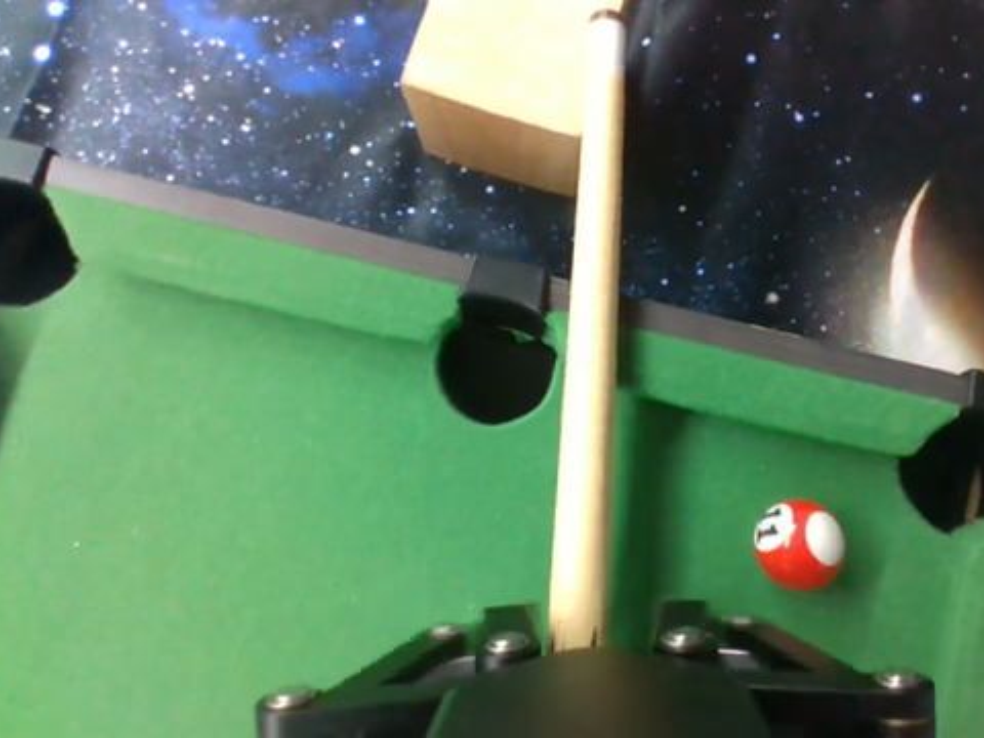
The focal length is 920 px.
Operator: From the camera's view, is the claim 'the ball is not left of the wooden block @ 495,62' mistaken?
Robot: no
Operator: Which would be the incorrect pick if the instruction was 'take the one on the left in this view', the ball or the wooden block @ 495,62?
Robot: the ball
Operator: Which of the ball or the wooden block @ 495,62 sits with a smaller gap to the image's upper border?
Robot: the wooden block
